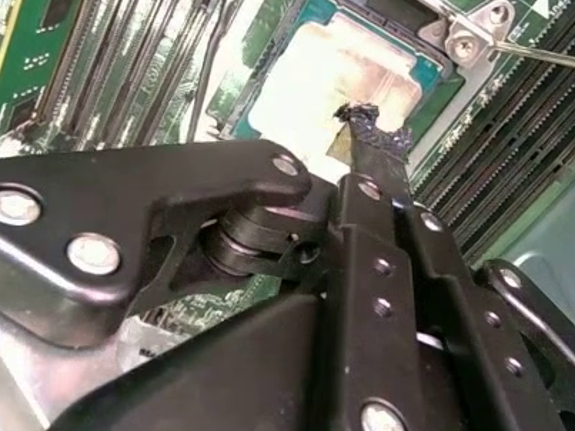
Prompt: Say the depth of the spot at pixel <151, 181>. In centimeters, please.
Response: Around 9.0cm.

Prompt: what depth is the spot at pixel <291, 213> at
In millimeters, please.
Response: Roughly 110mm.

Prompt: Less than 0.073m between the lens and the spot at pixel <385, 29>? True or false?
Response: False

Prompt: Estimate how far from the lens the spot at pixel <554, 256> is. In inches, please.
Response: That's 7.5in.

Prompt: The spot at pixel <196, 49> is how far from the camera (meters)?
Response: Estimated at 0.168m.

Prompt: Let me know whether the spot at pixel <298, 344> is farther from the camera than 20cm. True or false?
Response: False

